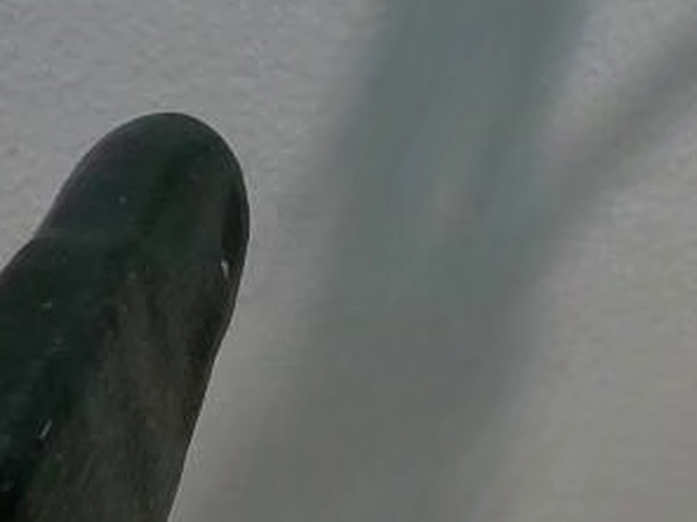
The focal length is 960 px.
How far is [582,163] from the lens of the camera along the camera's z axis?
25.1 cm

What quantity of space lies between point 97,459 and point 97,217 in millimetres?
21

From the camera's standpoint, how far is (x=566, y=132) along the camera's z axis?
24.3 cm

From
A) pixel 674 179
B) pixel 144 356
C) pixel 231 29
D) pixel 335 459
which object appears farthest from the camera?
pixel 335 459

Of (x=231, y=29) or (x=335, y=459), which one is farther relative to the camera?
(x=335, y=459)

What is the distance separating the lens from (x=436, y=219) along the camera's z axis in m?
0.249

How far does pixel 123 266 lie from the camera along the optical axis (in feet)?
0.248

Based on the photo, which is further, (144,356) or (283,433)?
(283,433)

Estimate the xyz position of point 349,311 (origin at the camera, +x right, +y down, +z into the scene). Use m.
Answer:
(0.001, 0.013, 0.261)

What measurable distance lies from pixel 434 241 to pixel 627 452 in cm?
14.6

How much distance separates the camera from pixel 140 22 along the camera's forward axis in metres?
0.191

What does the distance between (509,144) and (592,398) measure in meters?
0.119

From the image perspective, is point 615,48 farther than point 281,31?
Yes

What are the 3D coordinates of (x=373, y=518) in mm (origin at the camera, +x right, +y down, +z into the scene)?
(9, 83, 325)

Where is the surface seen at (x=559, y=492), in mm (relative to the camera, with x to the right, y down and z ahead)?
(77, 84, 352)

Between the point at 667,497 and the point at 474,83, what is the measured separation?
0.228 m

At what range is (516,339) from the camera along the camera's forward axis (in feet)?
0.951

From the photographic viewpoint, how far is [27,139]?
7.96 inches

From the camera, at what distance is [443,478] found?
0.325 m

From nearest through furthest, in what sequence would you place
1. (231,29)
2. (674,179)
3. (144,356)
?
(144,356), (231,29), (674,179)

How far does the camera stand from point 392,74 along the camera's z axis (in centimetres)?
21.6

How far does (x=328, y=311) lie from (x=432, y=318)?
3.2 centimetres

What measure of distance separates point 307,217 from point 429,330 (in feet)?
0.198
